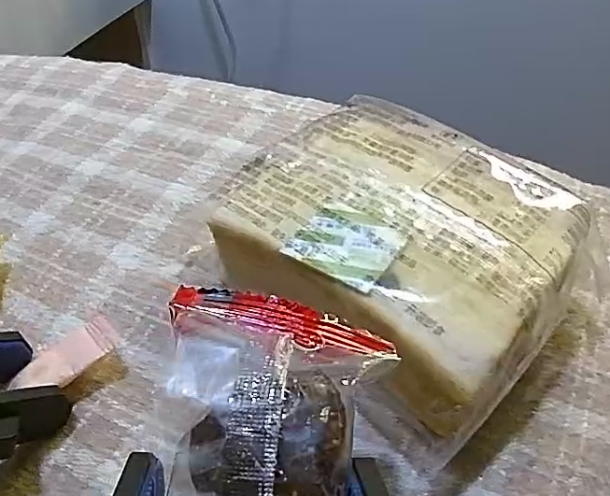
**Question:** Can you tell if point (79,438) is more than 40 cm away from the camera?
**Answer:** No

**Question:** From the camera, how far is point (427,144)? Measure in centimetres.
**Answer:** Depth: 18.9 cm.

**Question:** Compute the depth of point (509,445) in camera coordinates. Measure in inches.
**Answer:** I'd estimate 6.2 in.

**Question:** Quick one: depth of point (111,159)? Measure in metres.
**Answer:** I'd estimate 0.255 m.

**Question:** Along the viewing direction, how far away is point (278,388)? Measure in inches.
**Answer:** Somewhere near 4.2 in.

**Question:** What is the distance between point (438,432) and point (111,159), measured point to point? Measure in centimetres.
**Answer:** Best guess: 18.9 cm.

